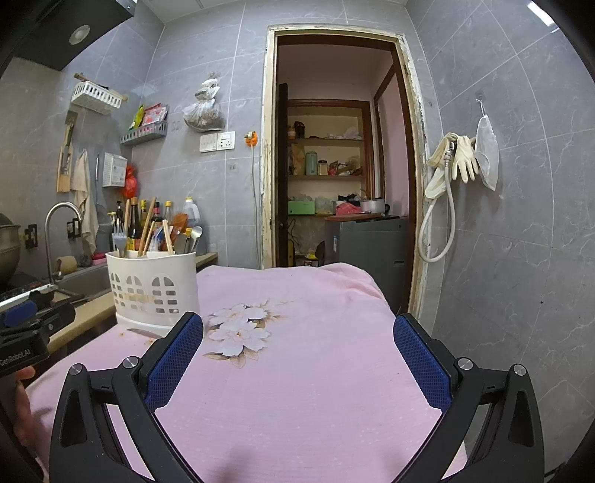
(1) distance from camera to the pink cloth located at (316, 371), in inches? Just the number.
Solution: 9.4
(2) Say the depth of point (488, 202). (in inches) Just the number.
Solution: 22.9
(3) Which has the larger distance to the camera, point (191, 119) or point (245, 346)?
Solution: point (191, 119)
(4) So how far away from us is point (284, 318) in this picture, in inches? Just the number.
Solution: 15.0
